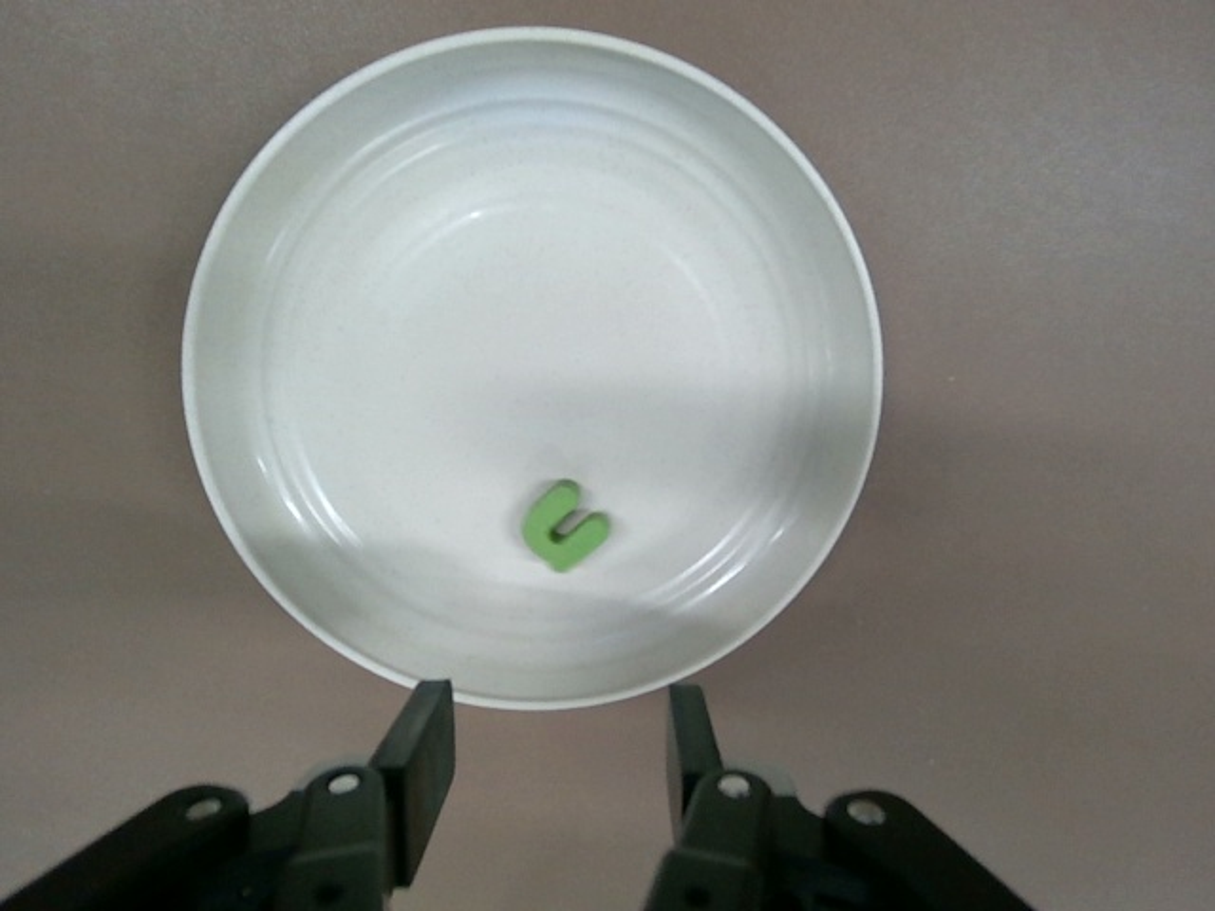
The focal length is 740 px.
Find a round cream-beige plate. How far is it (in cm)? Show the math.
Location: (382, 228)
Edge pixels: (183, 369), (881, 369)
Size in pixels = 881 - 183 = 698 px
Actual size ~ 19.5 cm
Distance = focal length * actual size / size in pixels = 740 * 19.5 / 698 = 20.7 cm
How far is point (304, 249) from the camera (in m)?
0.203
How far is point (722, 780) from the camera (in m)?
0.117
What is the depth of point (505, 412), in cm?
22.9
